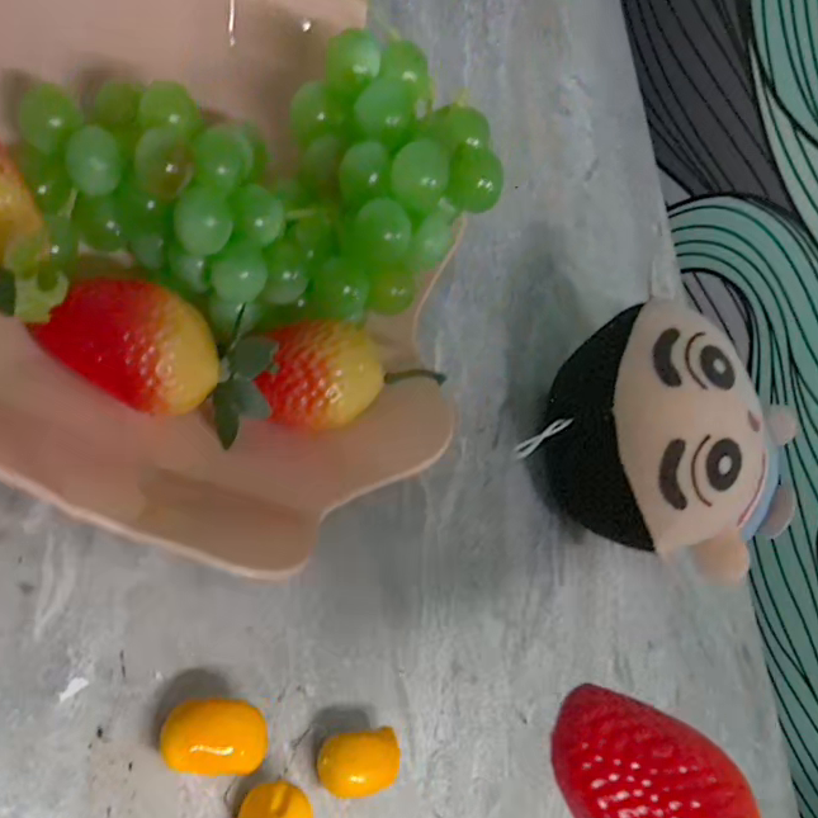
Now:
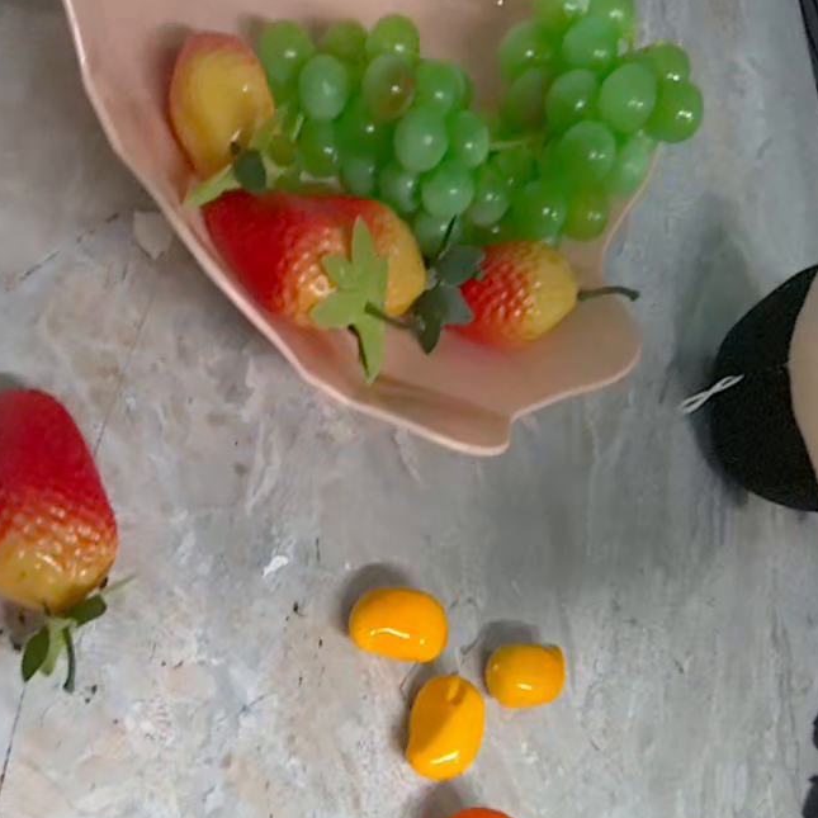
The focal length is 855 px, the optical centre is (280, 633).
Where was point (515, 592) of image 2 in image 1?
[348, 671]
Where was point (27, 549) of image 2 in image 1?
out of view
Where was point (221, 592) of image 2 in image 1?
[9, 731]
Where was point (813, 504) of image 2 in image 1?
[643, 544]
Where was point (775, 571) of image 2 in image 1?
[615, 602]
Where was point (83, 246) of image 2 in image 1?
out of view
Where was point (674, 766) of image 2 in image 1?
out of view
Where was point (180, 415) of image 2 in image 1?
out of view
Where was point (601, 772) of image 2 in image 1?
out of view
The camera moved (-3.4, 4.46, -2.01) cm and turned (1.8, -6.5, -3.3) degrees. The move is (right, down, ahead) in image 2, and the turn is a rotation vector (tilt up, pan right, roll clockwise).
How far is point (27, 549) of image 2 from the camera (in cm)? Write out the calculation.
Match in image 1: out of view, so can't triangulate
Estimated depth ≈ 21.8 cm
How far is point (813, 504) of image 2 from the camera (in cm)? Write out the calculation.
Match in image 1: (643, 544)
Lens distortion: small
Without the rotation = (643, 544) rotated by (-1.8, 6.5, 3.3) degrees = (767, 592)
Parallax in y = 592 − 504 = 88 px
Pixels from centre = 592 − 633 = -41 px
Depth = (focal length × move down − pixels from centre × move ahead) / parallax = (855 × 4.46 − (-41) × (-2.01)) / 88 = (3813.3 − 82.41) / 88 = 3730.89 / 88 = 42.4 cm
